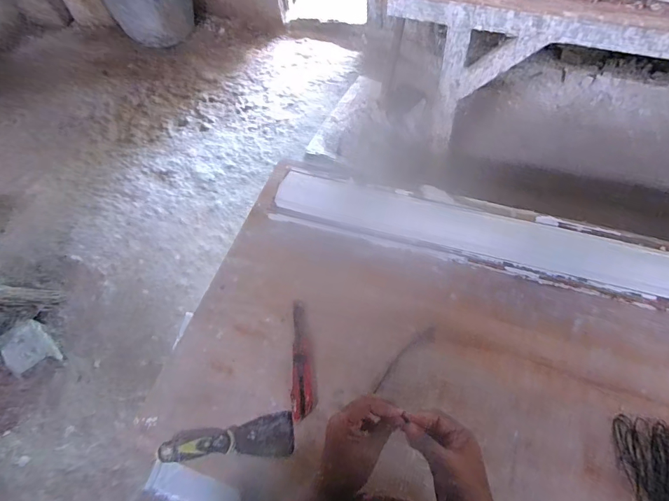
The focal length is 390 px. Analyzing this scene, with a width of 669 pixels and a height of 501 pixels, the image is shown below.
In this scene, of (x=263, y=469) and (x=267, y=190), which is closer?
(x=263, y=469)

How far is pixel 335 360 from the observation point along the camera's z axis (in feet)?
2.119

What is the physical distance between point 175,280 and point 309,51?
1645 mm

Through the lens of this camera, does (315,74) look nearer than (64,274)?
No

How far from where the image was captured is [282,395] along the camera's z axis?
0.620 metres

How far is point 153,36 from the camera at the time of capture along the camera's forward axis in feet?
7.759

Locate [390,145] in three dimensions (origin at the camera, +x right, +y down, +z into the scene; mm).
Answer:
(280, -522, 1944)

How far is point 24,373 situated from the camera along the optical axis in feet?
4.735

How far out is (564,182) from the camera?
2.205 m

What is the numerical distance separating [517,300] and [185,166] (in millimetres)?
1783

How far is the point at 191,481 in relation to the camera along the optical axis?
124.9 cm

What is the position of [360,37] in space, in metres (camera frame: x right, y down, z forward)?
(0.159, -1.284, 2.371)

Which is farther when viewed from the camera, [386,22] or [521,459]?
[386,22]

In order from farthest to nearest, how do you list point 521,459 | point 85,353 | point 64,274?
point 64,274
point 85,353
point 521,459

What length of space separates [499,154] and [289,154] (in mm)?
1235

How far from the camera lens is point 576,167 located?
214.5 centimetres

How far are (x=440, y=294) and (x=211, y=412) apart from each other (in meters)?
0.419

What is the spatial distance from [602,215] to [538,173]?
41.7 centimetres

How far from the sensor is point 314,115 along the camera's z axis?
2166 millimetres

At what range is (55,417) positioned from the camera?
1.437m

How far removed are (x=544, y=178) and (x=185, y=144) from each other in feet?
6.596

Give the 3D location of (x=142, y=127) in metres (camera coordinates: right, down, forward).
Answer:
(-1.025, -0.660, 2.161)

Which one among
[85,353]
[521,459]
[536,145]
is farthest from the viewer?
[536,145]
